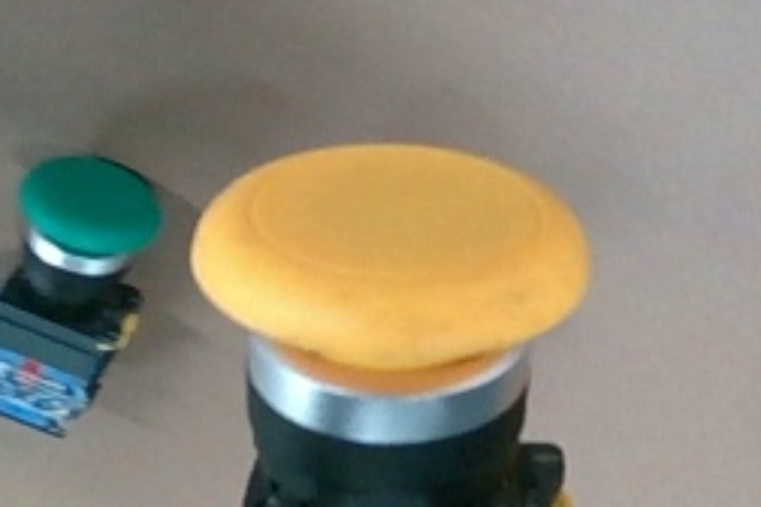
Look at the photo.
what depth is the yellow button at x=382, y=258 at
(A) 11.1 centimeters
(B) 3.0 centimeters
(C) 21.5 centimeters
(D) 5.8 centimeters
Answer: (A)
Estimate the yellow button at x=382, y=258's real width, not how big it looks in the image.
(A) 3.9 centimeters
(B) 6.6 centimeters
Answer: (A)
